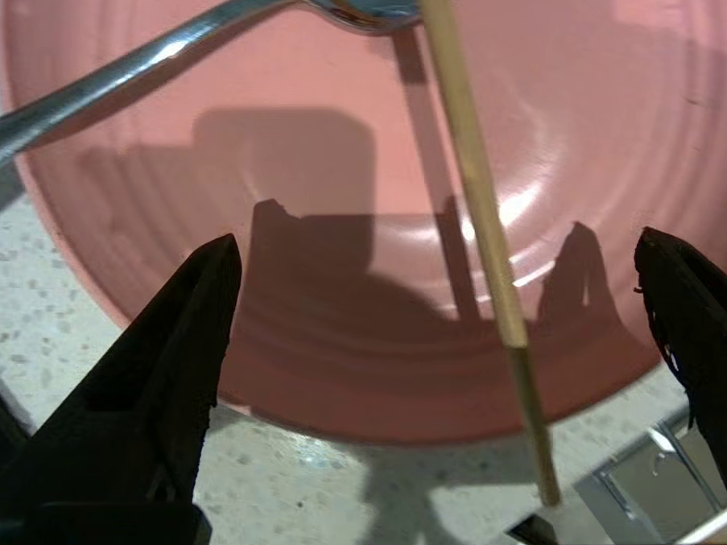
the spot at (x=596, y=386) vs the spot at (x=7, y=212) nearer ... The spot at (x=596, y=386).
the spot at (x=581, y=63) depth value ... 14.8 centimetres.
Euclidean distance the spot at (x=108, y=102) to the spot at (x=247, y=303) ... 6.4 centimetres.
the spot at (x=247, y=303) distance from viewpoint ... 14.9 centimetres.
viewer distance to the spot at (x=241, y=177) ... 15.5 centimetres.
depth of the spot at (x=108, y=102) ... 14.3 centimetres.
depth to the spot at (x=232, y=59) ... 15.2 centimetres.
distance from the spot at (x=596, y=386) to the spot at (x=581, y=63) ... 9.2 centimetres.
